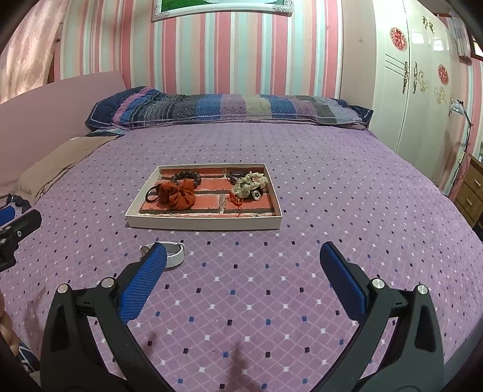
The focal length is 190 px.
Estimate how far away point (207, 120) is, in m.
1.106
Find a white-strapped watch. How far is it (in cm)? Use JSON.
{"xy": [175, 249], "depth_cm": 30.5}
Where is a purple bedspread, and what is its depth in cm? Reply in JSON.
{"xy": [267, 323], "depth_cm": 20.8}
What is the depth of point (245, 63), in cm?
143.4
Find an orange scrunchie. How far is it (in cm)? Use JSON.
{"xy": [180, 197], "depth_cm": 41.3}
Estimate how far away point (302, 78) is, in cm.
148.8
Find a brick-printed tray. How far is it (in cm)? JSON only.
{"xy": [196, 218], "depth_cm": 34.5}
